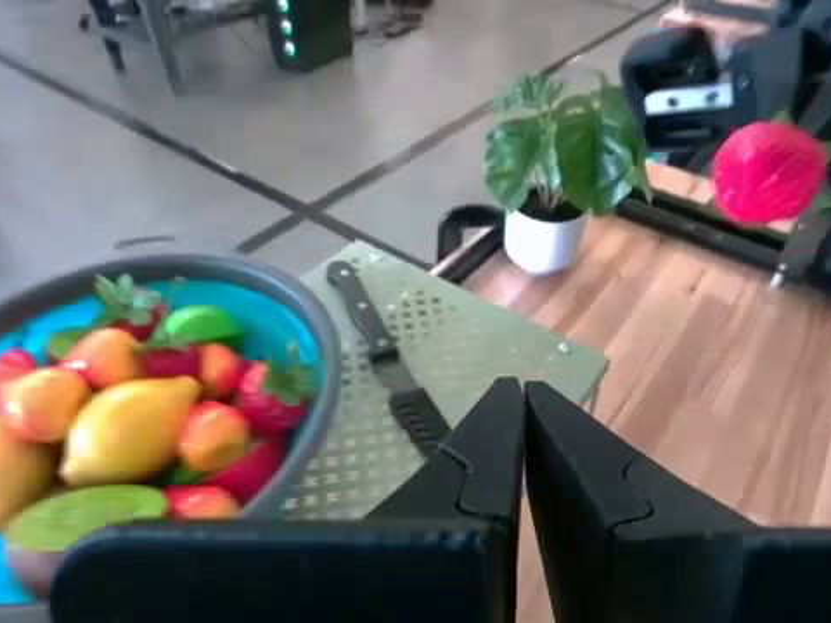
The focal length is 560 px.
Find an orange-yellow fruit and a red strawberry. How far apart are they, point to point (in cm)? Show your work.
Orange-yellow fruit: at (44, 398), depth ≈ 23.8 cm
Red strawberry: at (771, 158), depth ≈ 16.8 cm
Difference across the image ≈ 28.7 cm
Depth difference = 23.8 − 16.8 = 7.0 cm
Total distance = √(difference across the image² + depth difference²) = √(28.7² + 7.0²) = 29.5 cm
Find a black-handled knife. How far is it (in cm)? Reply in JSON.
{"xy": [421, 421], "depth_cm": 34.0}
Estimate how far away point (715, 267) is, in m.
0.714
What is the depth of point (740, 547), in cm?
3.6
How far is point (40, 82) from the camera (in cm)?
330.0
